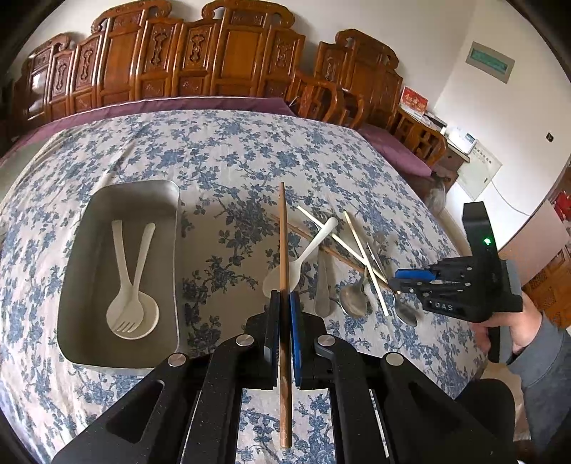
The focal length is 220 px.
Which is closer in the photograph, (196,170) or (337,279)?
(337,279)

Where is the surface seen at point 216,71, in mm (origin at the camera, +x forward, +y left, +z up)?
(879, 376, 931)

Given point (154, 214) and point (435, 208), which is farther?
point (435, 208)

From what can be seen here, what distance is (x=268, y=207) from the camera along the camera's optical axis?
0.323m

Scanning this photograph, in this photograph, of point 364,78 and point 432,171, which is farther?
point 432,171

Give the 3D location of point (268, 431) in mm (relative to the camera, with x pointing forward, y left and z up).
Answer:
(144, 15, -171)

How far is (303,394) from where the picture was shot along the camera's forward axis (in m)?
0.176

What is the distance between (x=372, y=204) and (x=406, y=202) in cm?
13.1

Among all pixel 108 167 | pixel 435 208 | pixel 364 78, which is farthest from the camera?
pixel 435 208

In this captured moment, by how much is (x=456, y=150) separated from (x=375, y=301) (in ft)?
5.261

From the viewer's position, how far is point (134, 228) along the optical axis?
236 mm

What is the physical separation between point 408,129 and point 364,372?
1.648 metres

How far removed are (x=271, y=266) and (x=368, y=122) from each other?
1.502 meters

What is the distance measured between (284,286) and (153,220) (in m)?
0.220

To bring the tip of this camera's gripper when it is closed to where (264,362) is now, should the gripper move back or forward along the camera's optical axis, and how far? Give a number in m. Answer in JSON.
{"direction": "back", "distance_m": 0.058}

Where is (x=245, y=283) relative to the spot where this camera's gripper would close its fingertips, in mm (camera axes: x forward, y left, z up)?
(108, 44, -10)

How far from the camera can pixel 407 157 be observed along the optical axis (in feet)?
3.229

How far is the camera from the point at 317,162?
45.8 centimetres

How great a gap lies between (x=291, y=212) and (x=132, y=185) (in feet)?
0.755

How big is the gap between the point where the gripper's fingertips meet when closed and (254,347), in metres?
0.054

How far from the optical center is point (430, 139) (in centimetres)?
106.4

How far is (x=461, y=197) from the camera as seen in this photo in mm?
1374

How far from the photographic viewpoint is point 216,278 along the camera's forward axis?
23.3cm

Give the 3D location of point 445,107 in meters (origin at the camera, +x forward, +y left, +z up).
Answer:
(1.295, -1.455, 1.226)

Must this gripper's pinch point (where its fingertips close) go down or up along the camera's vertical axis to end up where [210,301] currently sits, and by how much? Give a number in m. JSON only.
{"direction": "down", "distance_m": 0.026}

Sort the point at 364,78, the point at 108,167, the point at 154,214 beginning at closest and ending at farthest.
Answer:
1. the point at 154,214
2. the point at 108,167
3. the point at 364,78

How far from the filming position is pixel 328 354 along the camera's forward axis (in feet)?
0.237
